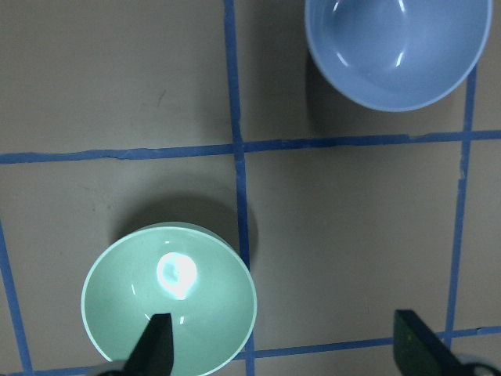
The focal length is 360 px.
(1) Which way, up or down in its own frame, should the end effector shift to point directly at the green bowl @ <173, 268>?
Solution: down
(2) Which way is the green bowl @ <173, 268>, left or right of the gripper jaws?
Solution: left
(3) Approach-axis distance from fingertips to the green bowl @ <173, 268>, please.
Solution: 20.5 centimetres
